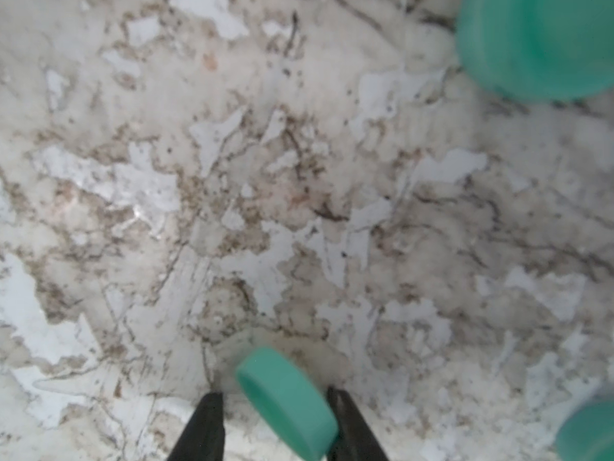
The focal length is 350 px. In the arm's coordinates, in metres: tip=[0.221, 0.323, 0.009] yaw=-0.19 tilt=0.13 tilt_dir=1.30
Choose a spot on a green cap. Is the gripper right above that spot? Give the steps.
Green cap: pixel (310, 423)
Where the gripper would land: (268, 415)
Error right in the image ≈ 0.009 m
Error up in the image ≈ 0.013 m (measured parallel to the ground, though from here the point appears below the landing spot)
Image right, in the arm's axes = (cos(yaw), sin(yaw)) = (cos(-0.19), sin(-0.19)) = (0.982, -0.189)
Image up, in the arm's axes = (-sin(yaw), cos(yaw)) = (0.189, 0.982)
Move = error right × image right + error up × image up = 0.009 × (0.982, -0.189) + 0.013 × (0.189, 0.982) = (0.011, 0.011) m
Target = tip + move = (0.221, 0.323) + (0.011, 0.011) = (0.232, 0.334) m
Length of the move = √(0.011² + 0.011²) = 0.016 m
Lined up (within 0.02 m)? 0.016 < 0.02, so yes
